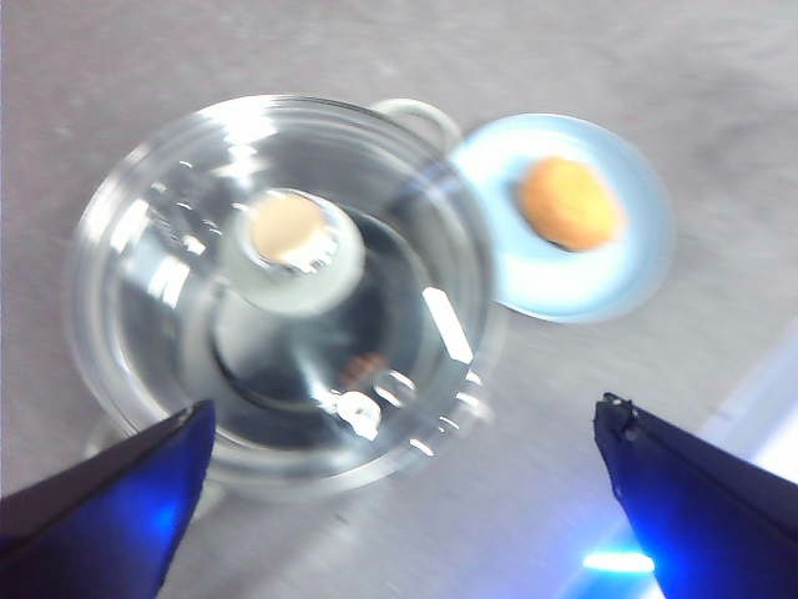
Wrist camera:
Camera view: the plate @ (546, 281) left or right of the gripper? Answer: right
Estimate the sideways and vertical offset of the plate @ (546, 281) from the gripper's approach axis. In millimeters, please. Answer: right 119 / down 84
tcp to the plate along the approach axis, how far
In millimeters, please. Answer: 349
